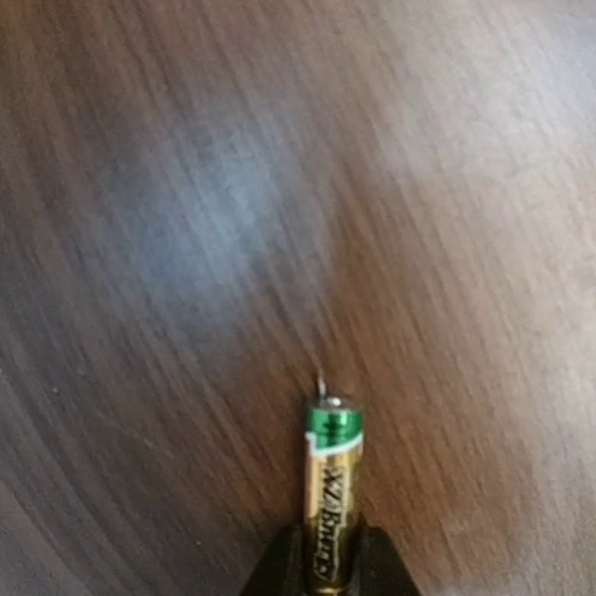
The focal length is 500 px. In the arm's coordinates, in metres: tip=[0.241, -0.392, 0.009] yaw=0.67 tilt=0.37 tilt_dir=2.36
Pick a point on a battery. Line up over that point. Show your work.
Battery: at (335, 422)
Where the gripper would land: (331, 548)
Gap right in the image ≈ 0.000 m
Gap up in the image ≈ 0.029 m
Image right, in the arm's axes = (cos(yaw), sin(yaw)) = (cos(0.67), sin(0.67)) = (0.784, 0.621)
Image up, in the arm's axes = (-sin(yaw), cos(yaw)) = (-0.621, 0.784)
Move = gap right × image right + gap up × image up = 0.000 × (0.784, 0.621) + 0.029 × (-0.621, 0.784) = (-0.018, 0.023) m
Target = tip + move = (0.241, -0.392) + (-0.018, 0.023) = (0.223, -0.369) m
Distance to move = √((-0.018)² + 0.023²) = 0.029 m
Lined up to begin with (within 0.02 m)? 0.029 ≥ 0.02, so no
